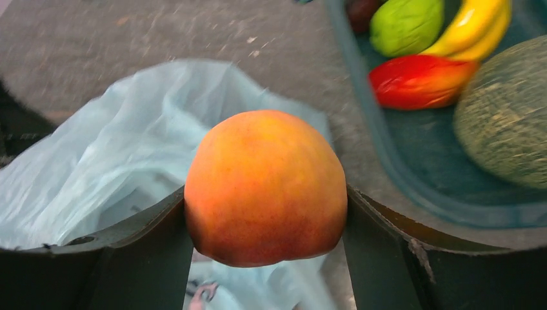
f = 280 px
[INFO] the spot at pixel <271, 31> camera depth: 38.1 centimeters
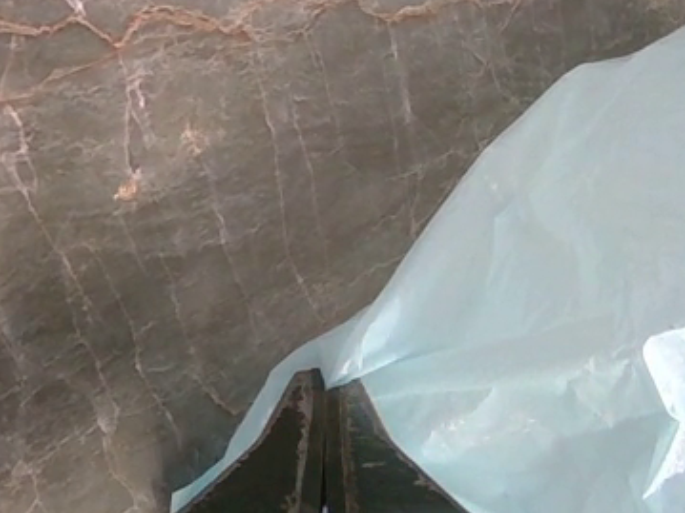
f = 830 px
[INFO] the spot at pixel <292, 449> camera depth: 10.4 centimeters
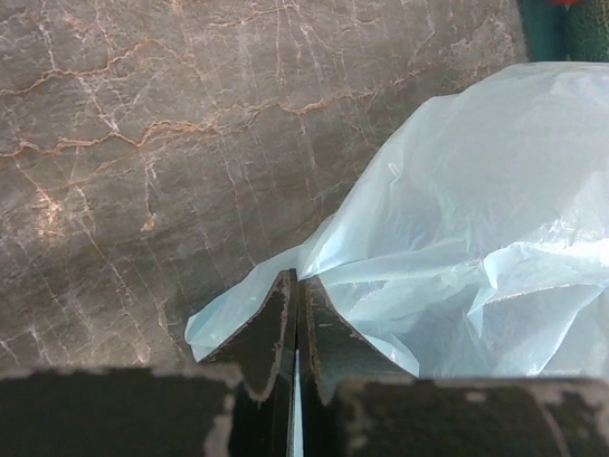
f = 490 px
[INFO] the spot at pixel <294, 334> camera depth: 9.9 centimeters
